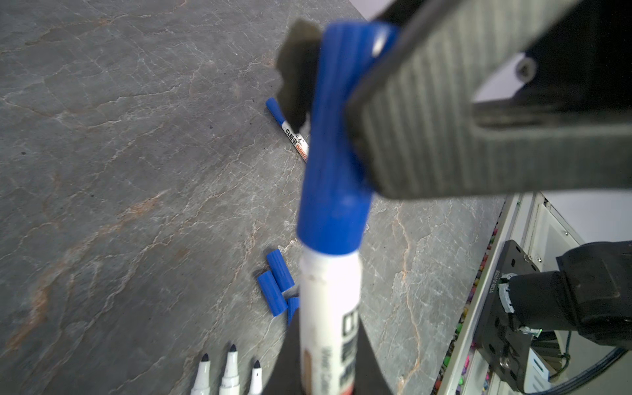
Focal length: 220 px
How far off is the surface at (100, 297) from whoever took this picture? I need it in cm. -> Roughly 15.5 cm.
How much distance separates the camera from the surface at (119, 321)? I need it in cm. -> Roughly 15.4 cm.
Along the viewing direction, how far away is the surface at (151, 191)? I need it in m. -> Roughly 0.193 m.
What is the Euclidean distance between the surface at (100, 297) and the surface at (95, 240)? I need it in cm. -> Roughly 3.9 cm.
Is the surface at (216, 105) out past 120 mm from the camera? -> Yes.
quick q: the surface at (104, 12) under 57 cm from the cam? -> Yes.
